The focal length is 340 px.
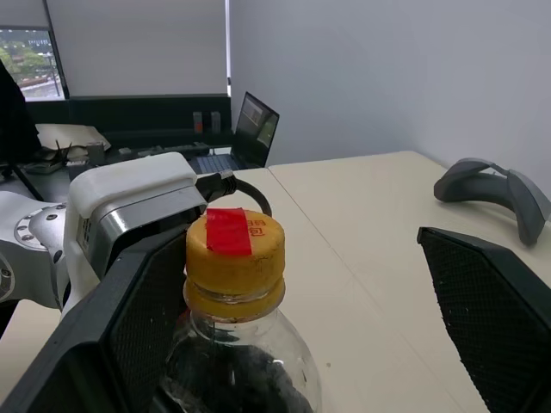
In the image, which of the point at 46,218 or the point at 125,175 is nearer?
the point at 125,175

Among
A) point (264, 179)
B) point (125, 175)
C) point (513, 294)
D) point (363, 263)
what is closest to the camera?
point (513, 294)

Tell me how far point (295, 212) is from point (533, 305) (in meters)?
0.505

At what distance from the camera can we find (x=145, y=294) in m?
0.070

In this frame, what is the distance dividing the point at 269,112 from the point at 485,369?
860 millimetres

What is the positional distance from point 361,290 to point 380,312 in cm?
3.8

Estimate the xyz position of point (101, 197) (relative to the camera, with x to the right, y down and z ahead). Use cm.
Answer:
(-5.7, -0.3, 11.8)

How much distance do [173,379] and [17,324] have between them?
0.325 metres

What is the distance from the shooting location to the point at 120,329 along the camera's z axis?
0.060 metres

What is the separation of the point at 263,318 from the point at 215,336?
0.016 m

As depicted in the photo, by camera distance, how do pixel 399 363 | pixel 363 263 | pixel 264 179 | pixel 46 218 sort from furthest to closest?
pixel 264 179, pixel 363 263, pixel 399 363, pixel 46 218

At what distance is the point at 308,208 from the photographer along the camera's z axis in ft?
1.906

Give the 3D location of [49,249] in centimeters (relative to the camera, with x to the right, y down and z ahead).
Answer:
(-12.5, 2.6, 19.7)

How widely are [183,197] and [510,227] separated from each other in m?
0.590

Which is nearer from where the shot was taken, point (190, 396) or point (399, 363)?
point (190, 396)

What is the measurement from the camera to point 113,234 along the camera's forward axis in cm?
11.3

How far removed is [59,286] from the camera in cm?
19.4

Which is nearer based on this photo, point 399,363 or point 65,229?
point 65,229

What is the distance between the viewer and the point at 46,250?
197 millimetres

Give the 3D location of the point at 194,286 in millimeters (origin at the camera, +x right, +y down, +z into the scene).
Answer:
(-20, 22, 93)

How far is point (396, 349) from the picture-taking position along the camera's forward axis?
1.086ft

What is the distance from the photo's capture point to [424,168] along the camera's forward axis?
74.1cm

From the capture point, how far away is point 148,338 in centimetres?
7.1
